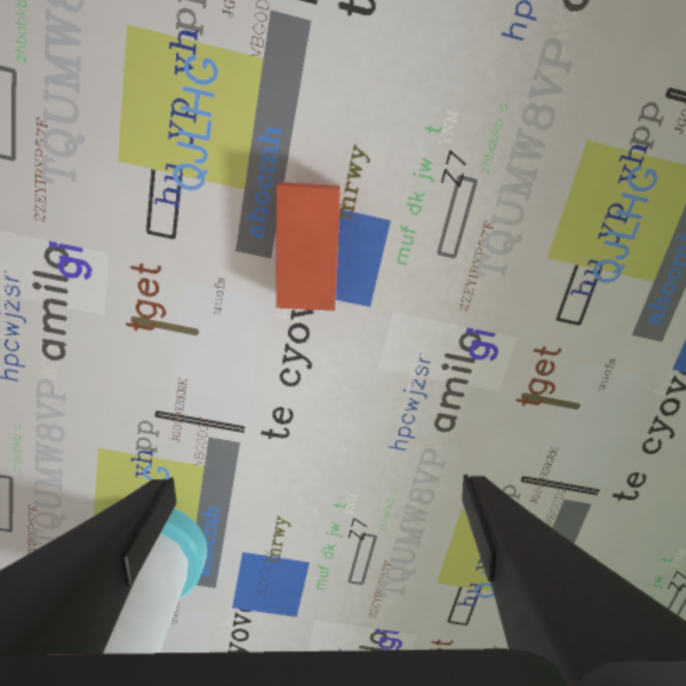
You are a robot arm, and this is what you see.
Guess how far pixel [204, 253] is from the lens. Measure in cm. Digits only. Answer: 36.4
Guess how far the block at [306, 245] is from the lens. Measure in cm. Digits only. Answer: 32.8
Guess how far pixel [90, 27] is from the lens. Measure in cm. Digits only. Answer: 31.9
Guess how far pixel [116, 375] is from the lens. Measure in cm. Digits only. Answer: 39.5
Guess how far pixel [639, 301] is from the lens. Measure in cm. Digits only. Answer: 37.5
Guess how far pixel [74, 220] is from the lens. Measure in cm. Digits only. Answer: 35.7
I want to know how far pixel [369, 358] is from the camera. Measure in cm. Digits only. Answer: 39.0
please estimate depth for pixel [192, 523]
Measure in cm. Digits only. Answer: 43.5
